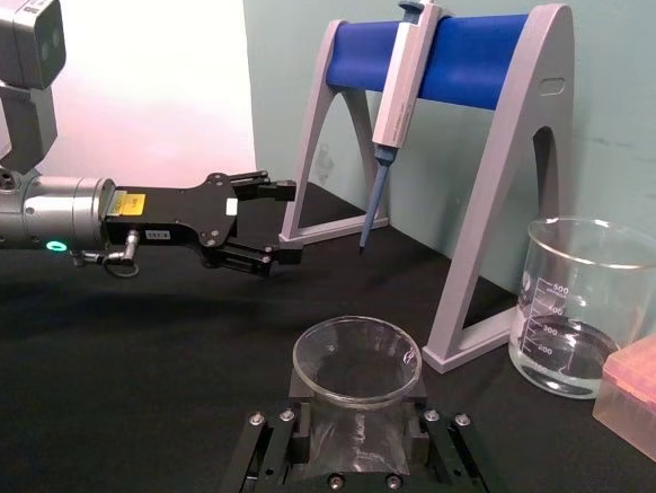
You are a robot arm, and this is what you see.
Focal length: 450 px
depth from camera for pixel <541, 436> 30.6 centimeters.
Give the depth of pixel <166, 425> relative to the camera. 31.4 centimeters.
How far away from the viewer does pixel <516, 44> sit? 31.1 centimeters.
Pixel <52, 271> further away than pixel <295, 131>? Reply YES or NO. NO.
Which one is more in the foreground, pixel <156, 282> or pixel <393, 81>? Pixel <393, 81>.
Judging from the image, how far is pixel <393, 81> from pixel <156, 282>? 33.0 centimeters.
